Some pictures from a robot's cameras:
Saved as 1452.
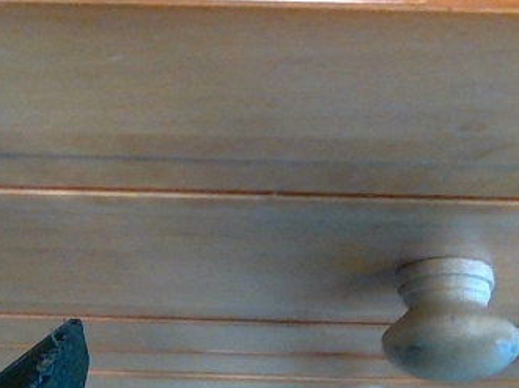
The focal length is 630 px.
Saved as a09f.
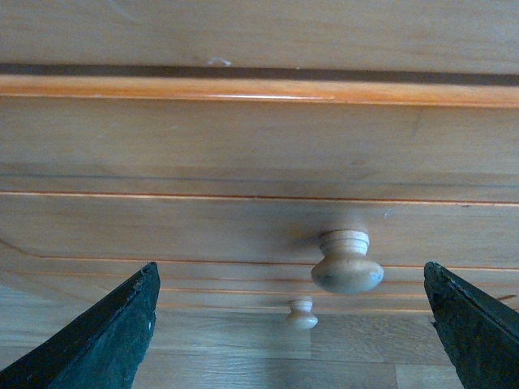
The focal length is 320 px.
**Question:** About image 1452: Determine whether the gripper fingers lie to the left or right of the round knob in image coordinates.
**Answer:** left

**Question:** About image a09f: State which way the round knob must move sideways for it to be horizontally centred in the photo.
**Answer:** left

